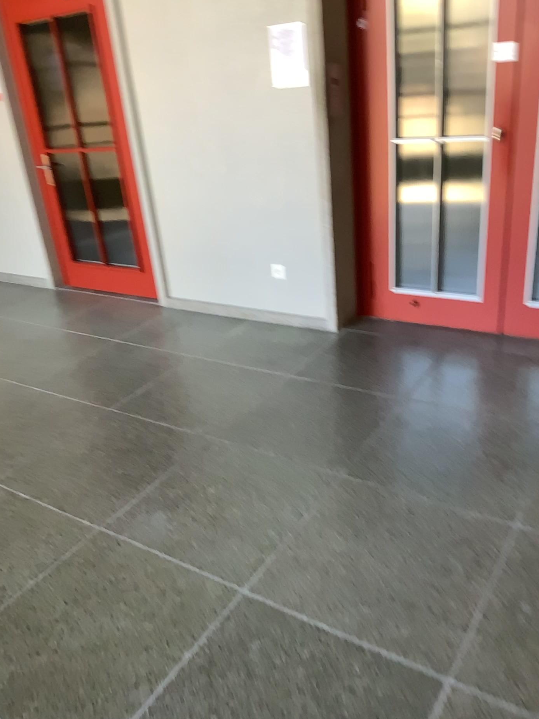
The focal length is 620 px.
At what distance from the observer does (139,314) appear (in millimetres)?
4498

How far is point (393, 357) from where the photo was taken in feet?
11.3

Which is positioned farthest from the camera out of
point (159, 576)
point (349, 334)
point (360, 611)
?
point (349, 334)

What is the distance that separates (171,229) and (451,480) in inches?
107

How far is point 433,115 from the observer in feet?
10.8

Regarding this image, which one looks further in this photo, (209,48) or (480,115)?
(209,48)

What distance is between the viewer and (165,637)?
6.10ft

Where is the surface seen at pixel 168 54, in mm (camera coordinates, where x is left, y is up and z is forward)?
(614, 1854, 3759)

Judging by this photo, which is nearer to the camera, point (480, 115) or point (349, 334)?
point (480, 115)

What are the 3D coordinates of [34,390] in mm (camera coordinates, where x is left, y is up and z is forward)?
(1330, -173, 3511)

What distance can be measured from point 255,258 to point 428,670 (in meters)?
2.83

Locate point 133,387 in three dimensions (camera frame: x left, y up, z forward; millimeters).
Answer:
(750, -152, 3425)

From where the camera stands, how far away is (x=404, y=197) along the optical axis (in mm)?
3562

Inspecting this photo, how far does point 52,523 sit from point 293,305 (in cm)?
213

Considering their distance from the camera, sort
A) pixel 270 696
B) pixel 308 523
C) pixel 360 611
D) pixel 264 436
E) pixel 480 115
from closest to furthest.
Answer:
pixel 270 696 < pixel 360 611 < pixel 308 523 < pixel 264 436 < pixel 480 115

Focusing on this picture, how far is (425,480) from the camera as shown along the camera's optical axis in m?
2.43

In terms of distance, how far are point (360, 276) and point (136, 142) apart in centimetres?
177

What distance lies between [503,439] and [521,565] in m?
0.74

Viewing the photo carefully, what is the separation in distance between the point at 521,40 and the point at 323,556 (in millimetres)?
2547

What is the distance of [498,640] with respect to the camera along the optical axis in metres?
1.74

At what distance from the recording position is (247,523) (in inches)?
90.7

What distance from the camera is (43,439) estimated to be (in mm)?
2998
